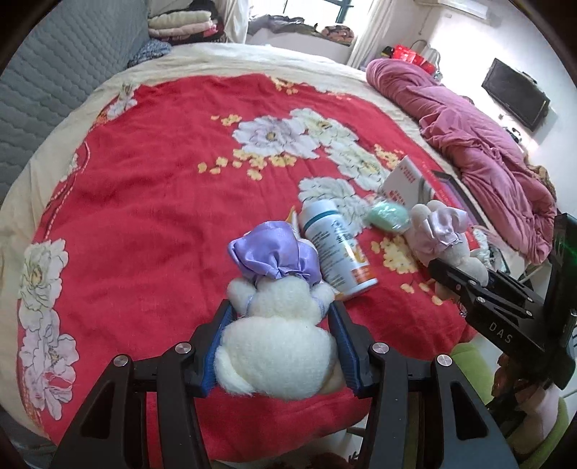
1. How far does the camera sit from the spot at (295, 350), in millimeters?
83 mm
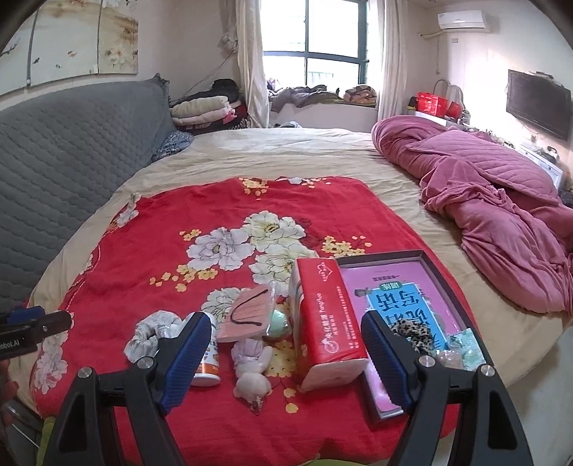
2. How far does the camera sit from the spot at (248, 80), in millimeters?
2153 mm
